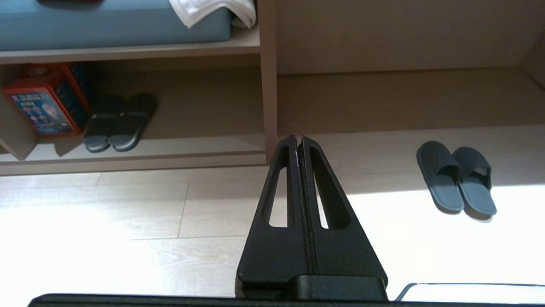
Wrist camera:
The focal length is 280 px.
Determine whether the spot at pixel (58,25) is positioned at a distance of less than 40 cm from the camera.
nope

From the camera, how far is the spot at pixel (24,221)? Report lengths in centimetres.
Roughly 82.8 cm.

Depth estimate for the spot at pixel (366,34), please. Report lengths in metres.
Roughly 1.152 m.

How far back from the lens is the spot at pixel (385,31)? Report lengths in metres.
1.142 m from the camera.

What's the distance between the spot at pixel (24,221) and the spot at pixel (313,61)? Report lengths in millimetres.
Straight line: 1185 mm.

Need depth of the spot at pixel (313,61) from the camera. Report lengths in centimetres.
Somewhere near 123.4 cm.

